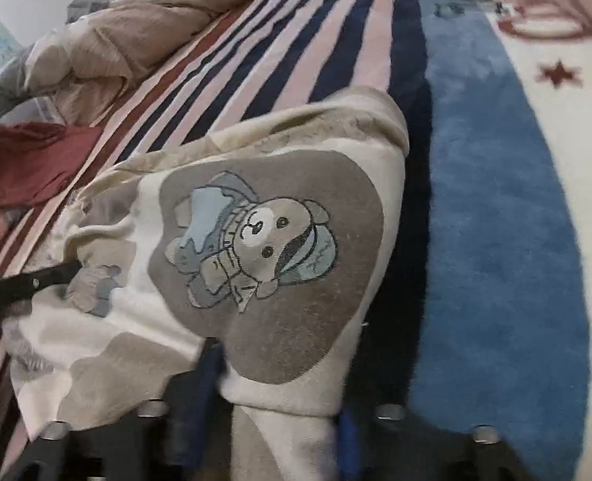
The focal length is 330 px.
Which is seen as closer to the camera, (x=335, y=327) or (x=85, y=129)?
(x=335, y=327)

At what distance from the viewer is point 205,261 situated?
133 millimetres

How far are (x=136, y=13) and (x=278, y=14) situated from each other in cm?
33.5

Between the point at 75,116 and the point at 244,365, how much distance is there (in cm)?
73.6

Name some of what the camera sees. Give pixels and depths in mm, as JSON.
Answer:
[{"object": "beige duvet", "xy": [167, 7], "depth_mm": 595}, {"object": "dark red garment", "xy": [22, 157], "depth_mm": 464}, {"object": "pants", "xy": [274, 286], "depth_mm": 114}]

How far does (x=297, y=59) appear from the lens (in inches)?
12.22

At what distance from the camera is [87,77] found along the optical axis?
557 mm

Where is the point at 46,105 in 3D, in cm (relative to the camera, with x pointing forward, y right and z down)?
(52.4, -53.1, -31.1)

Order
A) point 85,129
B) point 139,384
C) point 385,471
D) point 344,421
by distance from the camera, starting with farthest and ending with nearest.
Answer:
point 85,129 > point 139,384 > point 344,421 > point 385,471

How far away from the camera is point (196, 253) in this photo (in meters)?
0.138

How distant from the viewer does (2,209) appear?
0.458 m

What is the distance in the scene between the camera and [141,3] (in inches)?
21.97

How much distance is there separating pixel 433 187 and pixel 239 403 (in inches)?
4.93

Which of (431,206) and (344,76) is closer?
(431,206)

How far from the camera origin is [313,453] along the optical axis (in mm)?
85

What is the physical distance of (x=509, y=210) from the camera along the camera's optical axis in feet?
0.399

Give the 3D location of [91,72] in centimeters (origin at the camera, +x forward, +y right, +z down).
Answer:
(54.9, -43.0, -37.7)

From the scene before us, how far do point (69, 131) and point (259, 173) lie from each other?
59.4 cm
